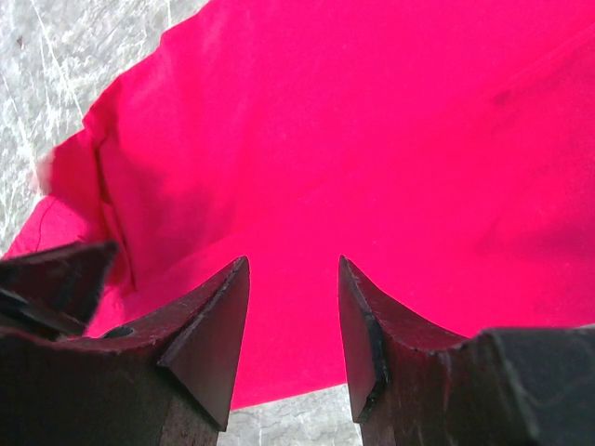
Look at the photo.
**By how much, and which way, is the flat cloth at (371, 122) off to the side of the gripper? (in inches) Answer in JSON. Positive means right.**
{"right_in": 1.9}

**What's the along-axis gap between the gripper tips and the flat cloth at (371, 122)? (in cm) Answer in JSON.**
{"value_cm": 12.5}

